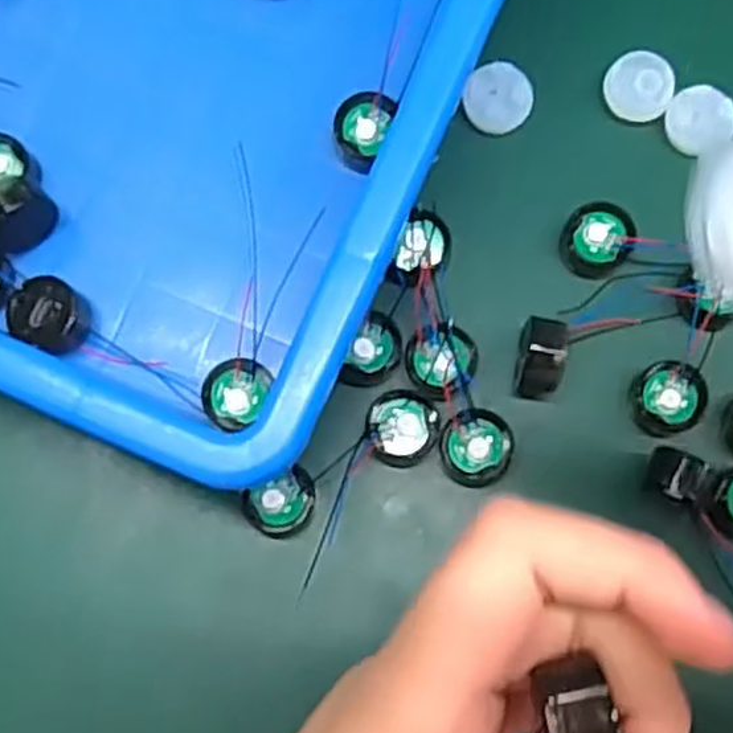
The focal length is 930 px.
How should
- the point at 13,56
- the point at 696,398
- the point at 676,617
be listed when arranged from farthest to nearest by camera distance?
the point at 13,56
the point at 696,398
the point at 676,617

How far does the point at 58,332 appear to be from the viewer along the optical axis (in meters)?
0.265

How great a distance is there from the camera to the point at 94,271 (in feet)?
0.919

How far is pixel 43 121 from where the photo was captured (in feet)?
0.964

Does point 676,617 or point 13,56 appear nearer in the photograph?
point 676,617

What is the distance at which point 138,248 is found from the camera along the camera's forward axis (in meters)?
0.283

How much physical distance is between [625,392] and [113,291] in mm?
155

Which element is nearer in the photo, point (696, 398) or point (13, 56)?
point (696, 398)

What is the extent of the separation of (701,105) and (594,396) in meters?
0.097

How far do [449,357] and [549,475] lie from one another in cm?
4.7

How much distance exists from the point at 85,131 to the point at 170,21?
0.144 ft

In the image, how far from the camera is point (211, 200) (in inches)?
11.36

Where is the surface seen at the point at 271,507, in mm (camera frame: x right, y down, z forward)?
(-26, 40, 258)

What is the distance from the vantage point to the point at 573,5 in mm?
314

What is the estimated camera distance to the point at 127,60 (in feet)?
0.984

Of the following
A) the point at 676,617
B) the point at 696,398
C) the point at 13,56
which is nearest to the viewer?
the point at 676,617

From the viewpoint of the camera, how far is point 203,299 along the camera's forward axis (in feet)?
0.915

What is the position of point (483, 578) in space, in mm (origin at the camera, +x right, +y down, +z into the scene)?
(19, 34, 142)

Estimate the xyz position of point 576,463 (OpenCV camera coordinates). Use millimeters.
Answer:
(64, 30, 275)

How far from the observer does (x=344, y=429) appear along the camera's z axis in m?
0.267

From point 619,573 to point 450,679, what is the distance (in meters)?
0.031
